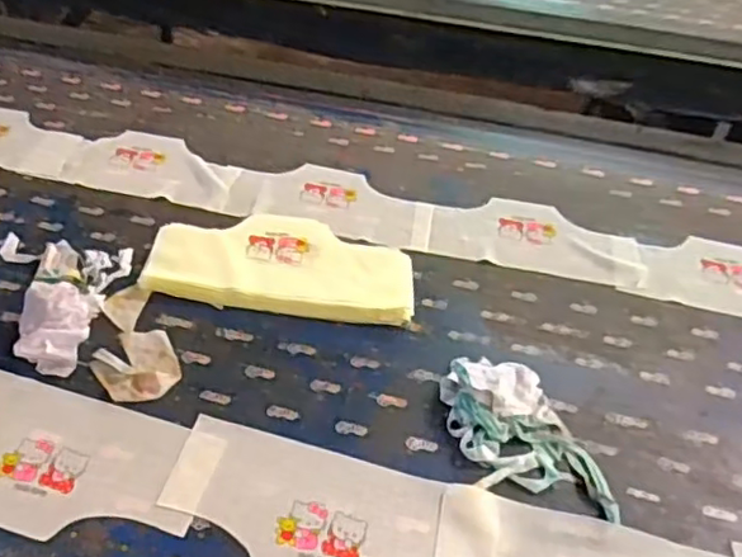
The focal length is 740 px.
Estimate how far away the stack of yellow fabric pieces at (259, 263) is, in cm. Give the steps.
Edges: (151, 249), (414, 281)
Actual span ≈ 34.8 cm
Span in the image = √((414 − 151)² + (281 − 249)²) = 265 px
Depth = focal length × actual span ÷ span in the image = 740 × 34.8 ÷ 265 = 97.2 cm
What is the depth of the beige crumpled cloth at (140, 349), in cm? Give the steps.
Edges: (108, 297), (153, 401)
Actual span ≈ 13.1 cm
Span in the image = √((153 − 108)² + (401 − 297)²) = 113 px
Depth = focal length × actual span ÷ span in the image = 740 × 13.1 ÷ 113 = 85.8 cm
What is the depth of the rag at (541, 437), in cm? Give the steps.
Edges: (450, 363), (620, 522)
Actual span ≈ 24.9 cm
Span in the image = √((620 − 450)² + (522 − 363)²) = 233 px
Depth = focal length × actual span ÷ span in the image = 740 × 24.9 ÷ 233 = 79.1 cm
